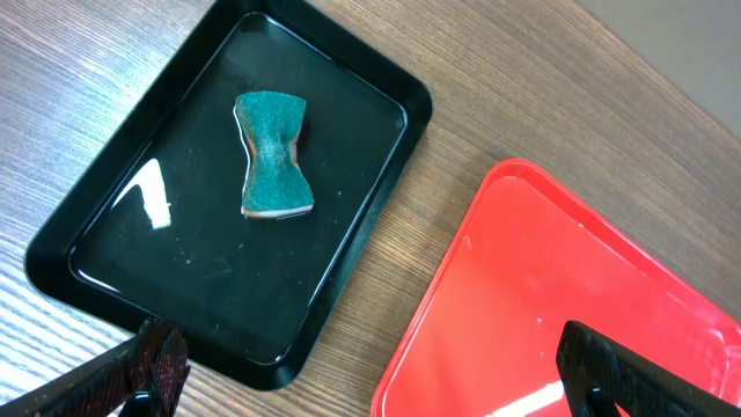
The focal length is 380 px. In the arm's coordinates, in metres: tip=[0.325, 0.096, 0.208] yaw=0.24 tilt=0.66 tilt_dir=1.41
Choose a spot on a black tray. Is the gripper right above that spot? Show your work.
Black tray: pixel (198, 289)
Going straight down, the gripper lands at: (290, 288)
Gap right in the image ≈ -0.069 m
Gap up in the image ≈ -0.001 m
Image right, in the arm's axes = (cos(yaw), sin(yaw)) = (cos(0.24), sin(0.24)) = (0.971, 0.238)
Image up, in the arm's axes = (-sin(yaw), cos(yaw)) = (-0.238, 0.971)
Move = gap right × image right + gap up × image up = -0.069 × (0.971, 0.238) + (-0.001) × (-0.238, 0.971) = (-0.067, -0.017) m
Target = tip + move = (0.325, 0.096) + (-0.067, -0.017) = (0.258, 0.079) m
Distance to move = √((-0.067)² + (-0.017)²) = 0.069 m
Lined up (within 0.02 m)? 0.069 ≥ 0.02, so no
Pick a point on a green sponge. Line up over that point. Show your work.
Green sponge: pixel (272, 153)
Going straight down, the gripper lands at: (290, 288)
Gap right in the image ≈ -0.021 m
Gap up in the image ≈ 0.101 m
Image right, in the arm's axes = (cos(yaw), sin(yaw)) = (cos(0.24), sin(0.24)) = (0.971, 0.238)
Image up, in the arm's axes = (-sin(yaw), cos(yaw)) = (-0.238, 0.971)
Move = gap right × image right + gap up × image up = -0.021 × (0.971, 0.238) + 0.101 × (-0.238, 0.971) = (-0.044, 0.093) m
Target = tip + move = (0.325, 0.096) + (-0.044, 0.093) = (0.281, 0.189) m
Distance to move = √((-0.044)² + 0.093²) = 0.103 m
Lined up before the move (within 0.02 m)? 0.103 ≥ 0.02, so no
